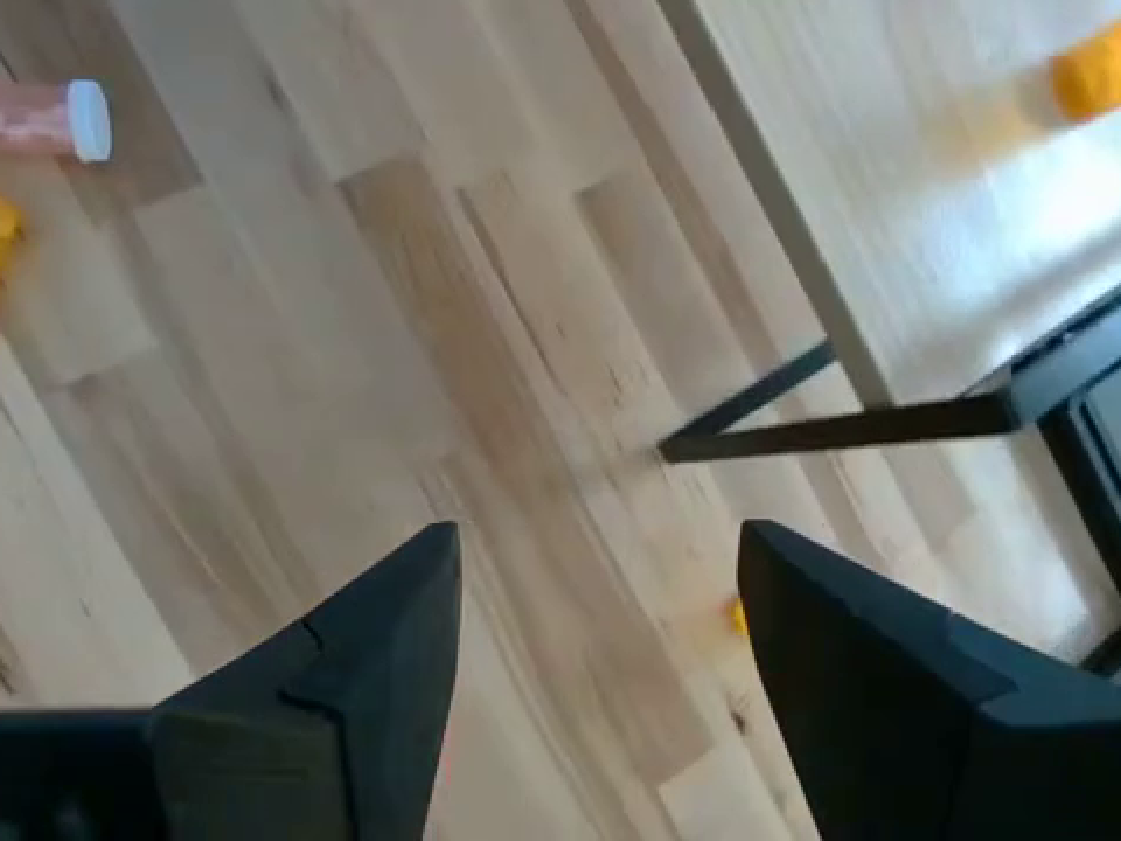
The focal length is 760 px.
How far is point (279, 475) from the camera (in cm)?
28.9
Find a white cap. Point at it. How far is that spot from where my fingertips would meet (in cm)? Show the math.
Where the fingertips would meet: at (616, 552), depth ~ 10.9 cm
White cap: at (87, 94), depth ~ 26.0 cm
Forward = object depth - fingertip depth = 26.0 - 10.9 = 15.1 cm
Right of the fingertips ~ -16.8 cm
Down from the fingertips ~ -13.2 cm
Distance = sqrt(forward**2 + right**2 + down**2) = sqrt(15.1**2 + (-16.8)**2 + (-13.2)**2) = 26.2 cm
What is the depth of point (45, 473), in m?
0.266
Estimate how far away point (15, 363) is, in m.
0.266
